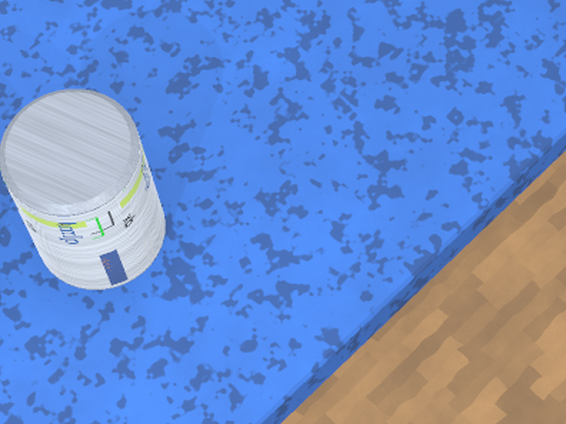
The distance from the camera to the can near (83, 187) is thirty-nine inches.
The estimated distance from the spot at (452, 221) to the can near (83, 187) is nine inches.
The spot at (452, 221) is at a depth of forty-three inches.
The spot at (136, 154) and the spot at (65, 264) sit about four inches from each other.
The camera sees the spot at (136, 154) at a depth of thirty-nine inches.
